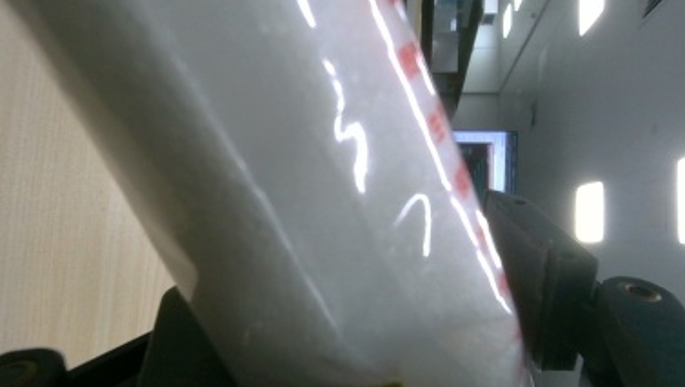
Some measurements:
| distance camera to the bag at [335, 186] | 5.4 cm. |
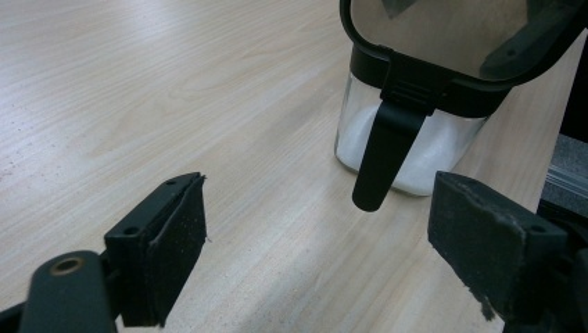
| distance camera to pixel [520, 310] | 6.8 cm. |
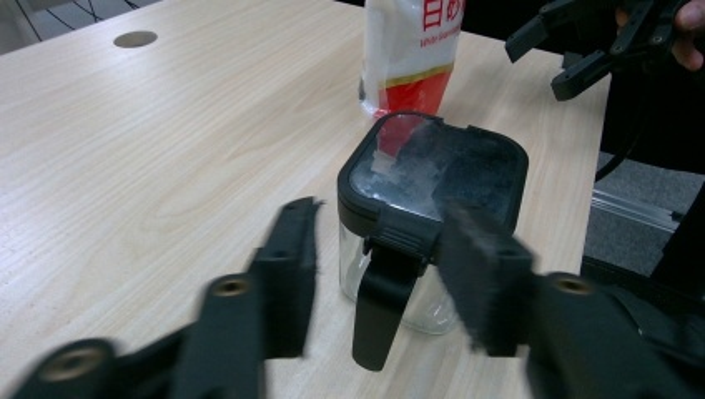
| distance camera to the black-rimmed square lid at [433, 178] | 15.0 cm. |
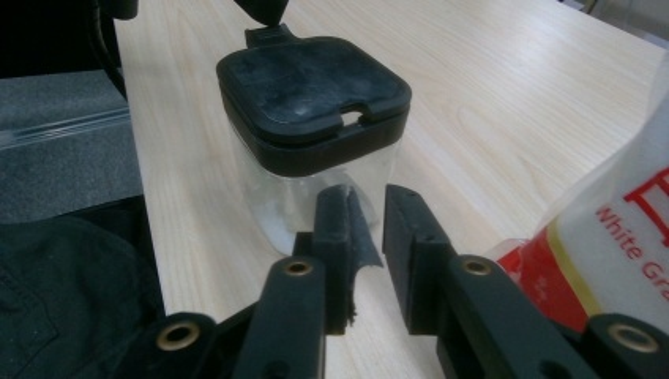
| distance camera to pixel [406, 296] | 7.8 cm. |
